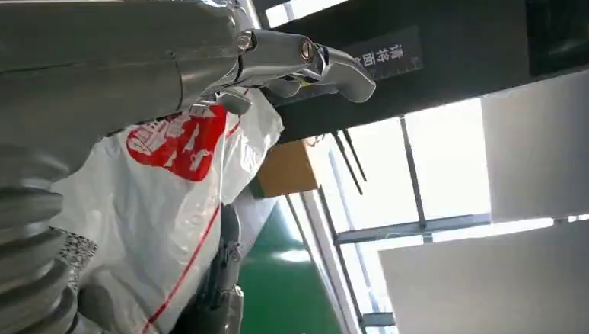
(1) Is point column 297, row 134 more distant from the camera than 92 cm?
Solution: No
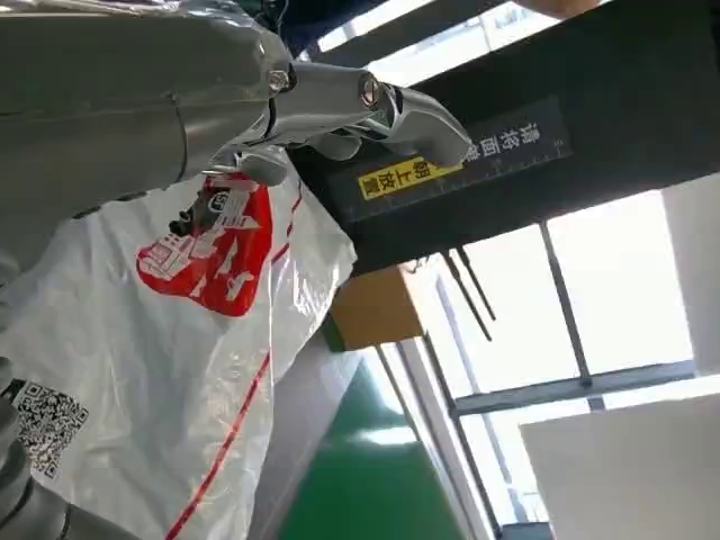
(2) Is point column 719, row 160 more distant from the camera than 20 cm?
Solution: Yes
